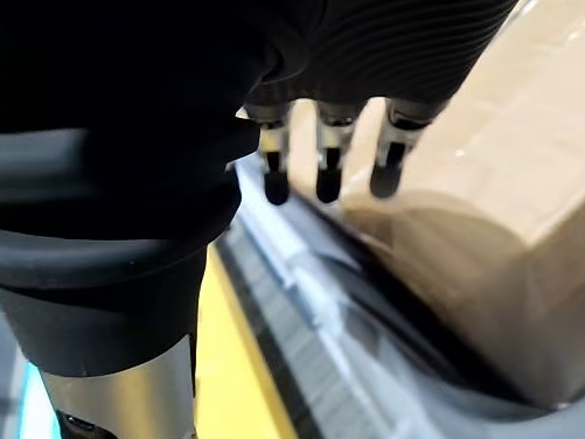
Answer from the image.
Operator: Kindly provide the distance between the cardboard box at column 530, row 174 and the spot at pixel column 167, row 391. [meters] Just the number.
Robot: 0.127
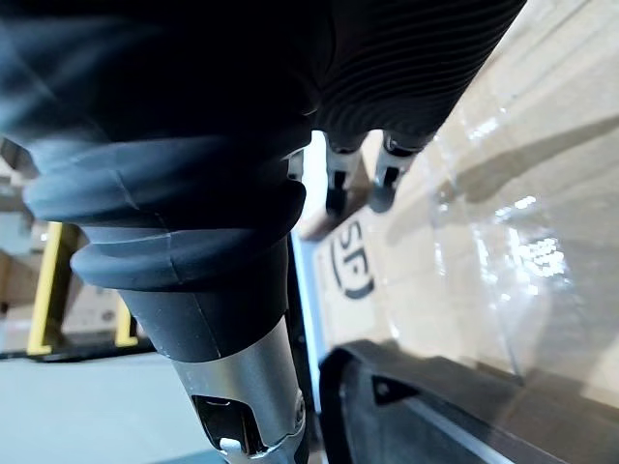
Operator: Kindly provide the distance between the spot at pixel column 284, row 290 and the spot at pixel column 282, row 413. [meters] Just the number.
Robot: 0.038
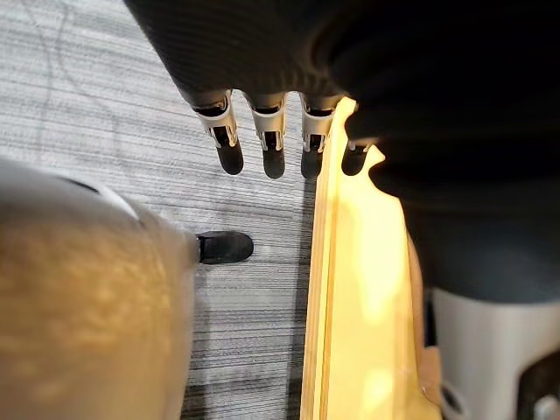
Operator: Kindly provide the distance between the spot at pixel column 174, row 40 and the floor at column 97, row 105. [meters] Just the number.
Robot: 0.564
